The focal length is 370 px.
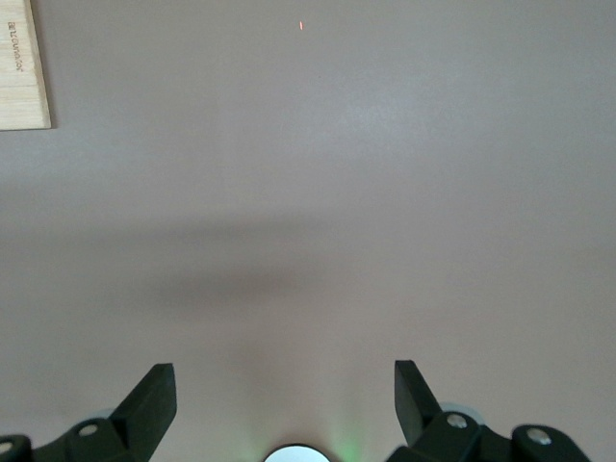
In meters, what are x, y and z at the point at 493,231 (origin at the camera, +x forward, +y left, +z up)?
(0.618, -0.305, 0.002)

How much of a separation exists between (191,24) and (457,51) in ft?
1.356

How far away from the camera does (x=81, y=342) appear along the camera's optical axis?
26.66 inches

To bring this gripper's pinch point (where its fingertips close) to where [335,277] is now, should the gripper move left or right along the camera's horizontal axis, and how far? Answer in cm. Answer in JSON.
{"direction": "right", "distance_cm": 5.4}

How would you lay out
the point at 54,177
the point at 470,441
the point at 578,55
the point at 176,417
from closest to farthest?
1. the point at 470,441
2. the point at 578,55
3. the point at 54,177
4. the point at 176,417

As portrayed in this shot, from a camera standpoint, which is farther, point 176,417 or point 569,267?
point 176,417

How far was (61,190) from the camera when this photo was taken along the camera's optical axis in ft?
2.052

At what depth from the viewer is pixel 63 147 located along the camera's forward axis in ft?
2.008

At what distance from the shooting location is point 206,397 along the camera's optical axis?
691 mm

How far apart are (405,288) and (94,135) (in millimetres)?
579

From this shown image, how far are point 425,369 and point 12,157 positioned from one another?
800 mm

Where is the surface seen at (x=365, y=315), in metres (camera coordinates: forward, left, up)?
(0.652, -0.096, -0.145)

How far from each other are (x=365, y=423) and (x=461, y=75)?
0.626 meters

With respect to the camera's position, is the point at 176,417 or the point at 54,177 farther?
the point at 176,417

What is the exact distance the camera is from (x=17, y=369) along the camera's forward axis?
2.265 feet

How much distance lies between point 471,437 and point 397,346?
0.593 metres

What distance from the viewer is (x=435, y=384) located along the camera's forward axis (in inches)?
26.49

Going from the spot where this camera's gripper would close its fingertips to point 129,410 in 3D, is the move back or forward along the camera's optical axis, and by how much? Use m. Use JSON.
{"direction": "back", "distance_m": 0.048}

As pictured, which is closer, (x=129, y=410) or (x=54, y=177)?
(x=129, y=410)

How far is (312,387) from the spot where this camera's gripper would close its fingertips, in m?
0.564

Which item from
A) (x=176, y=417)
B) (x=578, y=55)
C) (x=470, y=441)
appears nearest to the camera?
(x=470, y=441)

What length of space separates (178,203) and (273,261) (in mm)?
187

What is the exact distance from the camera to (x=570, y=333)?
64.7 centimetres

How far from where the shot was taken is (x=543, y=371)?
2.172 ft

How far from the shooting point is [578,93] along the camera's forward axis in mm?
573

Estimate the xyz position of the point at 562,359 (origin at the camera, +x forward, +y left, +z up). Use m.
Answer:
(0.657, -0.449, -0.226)

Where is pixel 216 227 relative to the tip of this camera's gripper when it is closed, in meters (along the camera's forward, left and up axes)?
(0.467, 0.149, 0.068)
